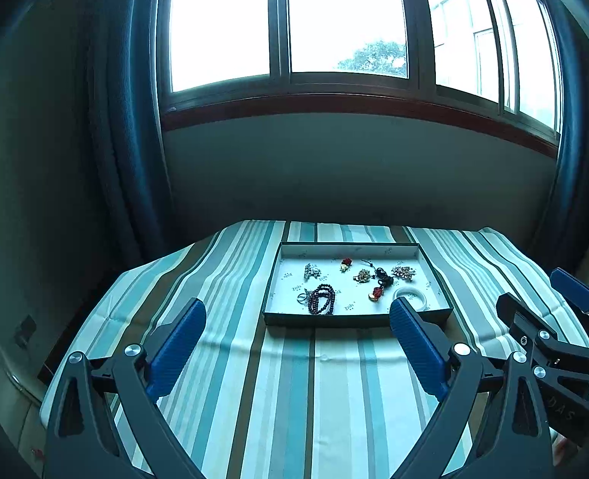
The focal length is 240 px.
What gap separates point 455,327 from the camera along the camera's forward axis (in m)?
0.327

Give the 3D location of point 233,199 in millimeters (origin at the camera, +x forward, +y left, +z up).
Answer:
(930, 249, 163)

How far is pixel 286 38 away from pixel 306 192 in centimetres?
64.2

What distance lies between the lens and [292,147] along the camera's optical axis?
0.802 meters

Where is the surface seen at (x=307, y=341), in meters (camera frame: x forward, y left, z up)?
(0.345, -0.020, -0.161)

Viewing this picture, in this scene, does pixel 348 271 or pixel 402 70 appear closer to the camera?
pixel 348 271

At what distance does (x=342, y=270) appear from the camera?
0.487m

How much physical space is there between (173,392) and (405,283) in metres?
0.466

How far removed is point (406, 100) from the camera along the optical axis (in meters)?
0.659

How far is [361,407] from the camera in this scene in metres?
0.242

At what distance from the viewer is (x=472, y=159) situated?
0.719 meters

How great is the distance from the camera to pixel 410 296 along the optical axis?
0.406 metres

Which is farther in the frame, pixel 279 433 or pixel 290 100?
pixel 290 100

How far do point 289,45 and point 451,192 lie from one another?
88.6 centimetres

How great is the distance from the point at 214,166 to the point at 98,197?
491 mm

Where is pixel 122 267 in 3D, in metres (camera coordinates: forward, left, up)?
(0.790, 0.724, -0.118)

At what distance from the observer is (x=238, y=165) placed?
85.5 centimetres

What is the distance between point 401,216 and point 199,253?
30.27 inches

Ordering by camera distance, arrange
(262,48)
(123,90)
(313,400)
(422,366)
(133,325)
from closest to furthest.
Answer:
(422,366)
(313,400)
(133,325)
(123,90)
(262,48)

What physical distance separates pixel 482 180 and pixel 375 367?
949mm

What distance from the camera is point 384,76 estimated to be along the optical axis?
730 millimetres

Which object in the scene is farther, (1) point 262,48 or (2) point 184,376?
(1) point 262,48

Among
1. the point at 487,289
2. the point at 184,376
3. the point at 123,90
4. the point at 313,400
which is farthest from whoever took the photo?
the point at 123,90
